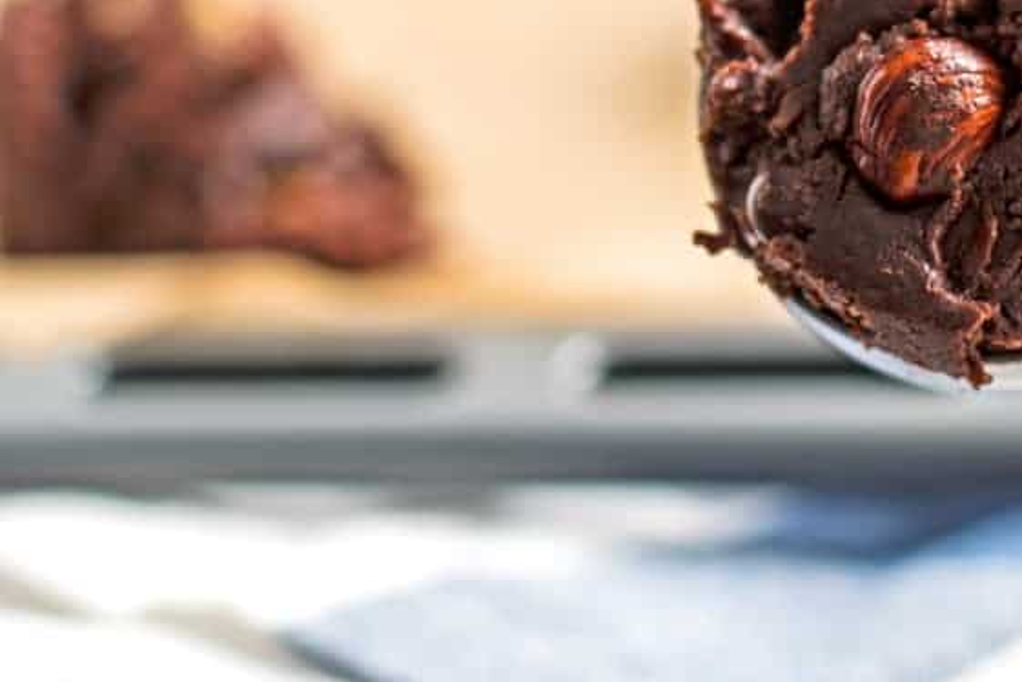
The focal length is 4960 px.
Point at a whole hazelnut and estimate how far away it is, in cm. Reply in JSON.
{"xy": [924, 117], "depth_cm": 41.4}
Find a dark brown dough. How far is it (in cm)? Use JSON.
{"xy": [988, 101], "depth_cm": 41.7}
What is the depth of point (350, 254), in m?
0.67
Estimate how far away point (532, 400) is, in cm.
55.6
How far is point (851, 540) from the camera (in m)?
0.53
